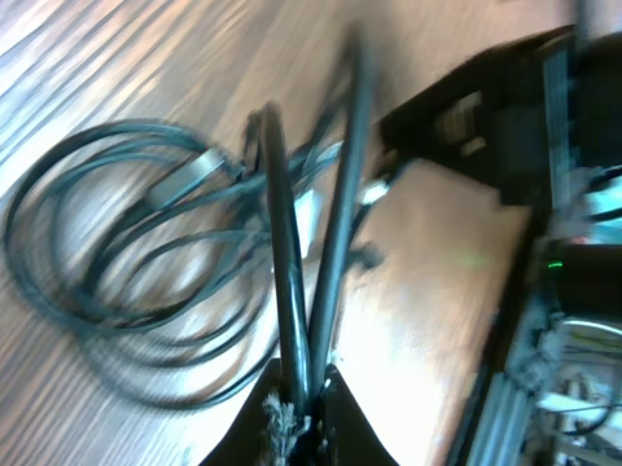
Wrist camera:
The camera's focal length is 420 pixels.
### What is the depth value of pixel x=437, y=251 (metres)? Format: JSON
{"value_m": 0.32}

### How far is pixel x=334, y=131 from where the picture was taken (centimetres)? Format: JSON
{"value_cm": 26}

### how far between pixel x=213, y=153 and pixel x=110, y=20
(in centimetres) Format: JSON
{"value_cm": 7}

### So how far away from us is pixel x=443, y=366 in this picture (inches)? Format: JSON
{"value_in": 13}

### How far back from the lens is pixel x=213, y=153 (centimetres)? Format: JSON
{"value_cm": 21}

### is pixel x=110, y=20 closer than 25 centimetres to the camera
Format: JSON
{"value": true}

